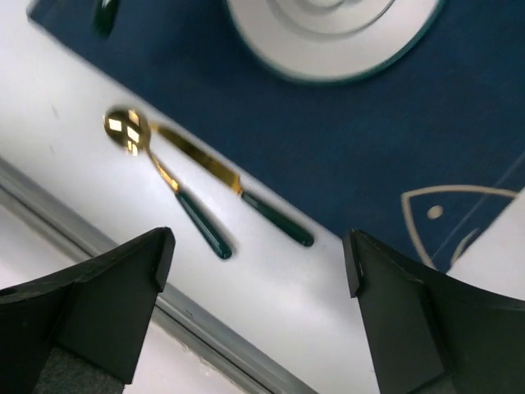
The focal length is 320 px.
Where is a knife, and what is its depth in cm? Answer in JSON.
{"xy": [219, 170], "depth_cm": 31.0}
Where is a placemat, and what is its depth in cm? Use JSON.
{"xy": [407, 155], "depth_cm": 27.8}
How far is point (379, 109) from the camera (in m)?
0.275
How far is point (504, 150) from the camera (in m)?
0.263
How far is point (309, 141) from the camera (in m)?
0.289
